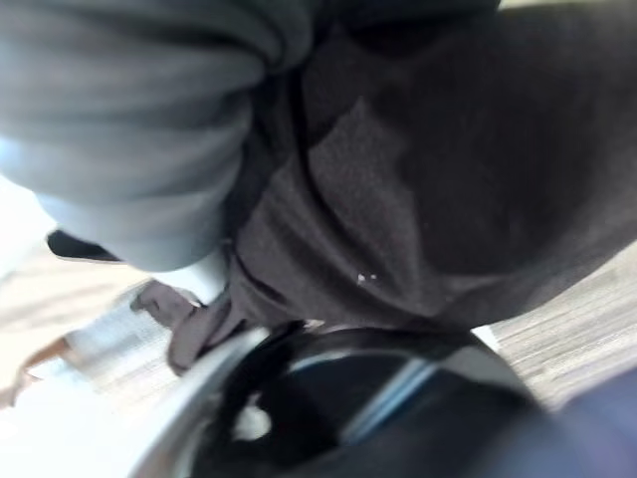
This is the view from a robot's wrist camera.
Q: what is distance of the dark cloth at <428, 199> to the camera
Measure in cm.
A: Roughly 8.0 cm.
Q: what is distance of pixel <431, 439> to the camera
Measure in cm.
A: Roughly 10.0 cm.
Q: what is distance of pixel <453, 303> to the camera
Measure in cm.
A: Roughly 9.2 cm.
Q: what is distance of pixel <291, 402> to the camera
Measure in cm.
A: Roughly 11.6 cm.
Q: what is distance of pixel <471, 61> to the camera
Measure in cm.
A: Roughly 7.3 cm.
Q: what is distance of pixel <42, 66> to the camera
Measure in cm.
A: Roughly 4.4 cm.
